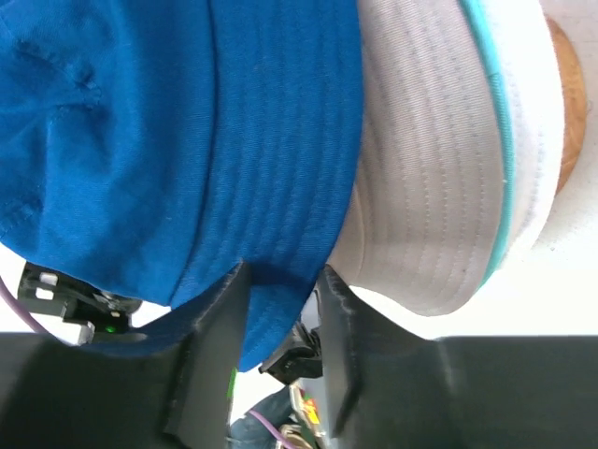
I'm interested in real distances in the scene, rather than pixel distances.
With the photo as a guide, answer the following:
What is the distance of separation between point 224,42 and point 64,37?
64mm

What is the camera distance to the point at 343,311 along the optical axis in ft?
0.306

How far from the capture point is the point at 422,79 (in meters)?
0.121

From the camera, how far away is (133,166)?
0.134 metres

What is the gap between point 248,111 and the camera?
0.128 m

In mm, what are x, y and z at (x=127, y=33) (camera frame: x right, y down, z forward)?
(-60, -69, 126)

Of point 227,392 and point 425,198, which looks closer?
point 227,392

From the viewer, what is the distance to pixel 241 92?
0.127m

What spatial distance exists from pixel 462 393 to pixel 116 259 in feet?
0.509

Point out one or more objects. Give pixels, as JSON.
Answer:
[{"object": "wooden stand", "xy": [569, 103]}]

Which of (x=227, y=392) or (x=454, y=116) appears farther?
(x=454, y=116)

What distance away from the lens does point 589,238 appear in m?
0.204

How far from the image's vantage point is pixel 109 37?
131mm

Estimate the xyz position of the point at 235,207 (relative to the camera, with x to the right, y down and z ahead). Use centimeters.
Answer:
(-2.4, -0.9, 13.7)

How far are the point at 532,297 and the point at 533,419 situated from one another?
26.4 centimetres

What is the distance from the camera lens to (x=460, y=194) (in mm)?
138

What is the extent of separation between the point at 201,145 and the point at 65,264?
3.26 inches

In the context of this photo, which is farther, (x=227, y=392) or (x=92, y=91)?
(x=92, y=91)
